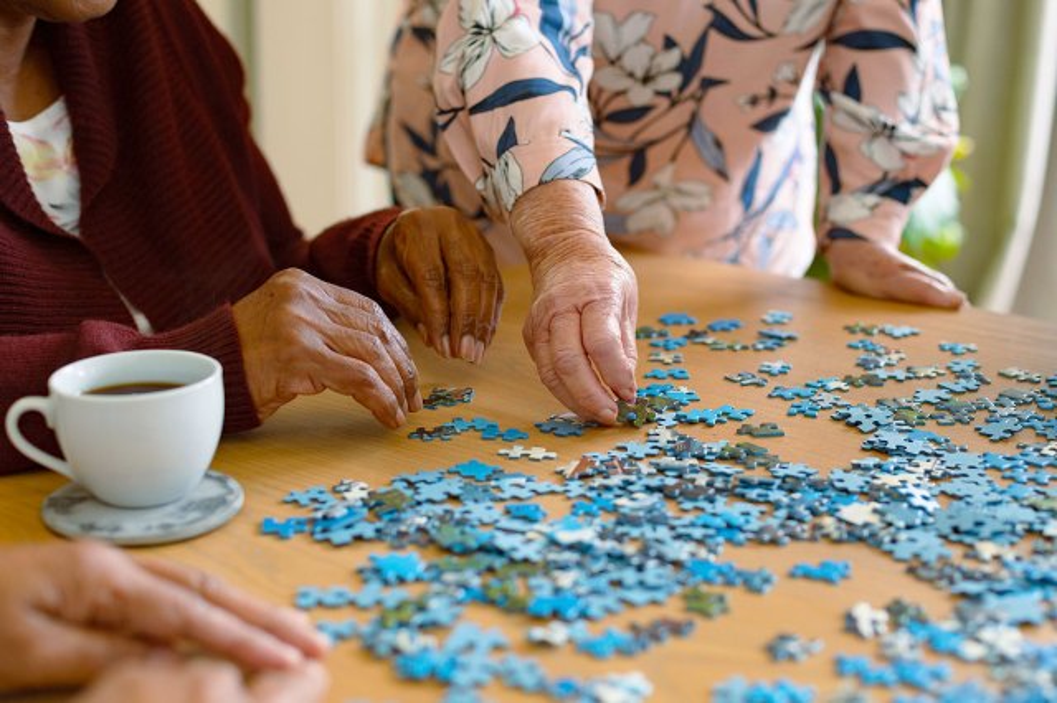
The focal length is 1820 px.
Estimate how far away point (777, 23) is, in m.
1.448
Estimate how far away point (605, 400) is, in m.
1.143
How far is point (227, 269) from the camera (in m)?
1.394
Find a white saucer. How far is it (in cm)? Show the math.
Pixel: (144, 520)
Edges: (45, 520), (241, 505)
Apparent size = √((241 − 45)² + (520 − 505)²) = 197 px
Physical size ≈ 10.8 cm
Depth = focal length × physical size / apparent size = 1820 × 10.8 / 197 = 99.8 cm
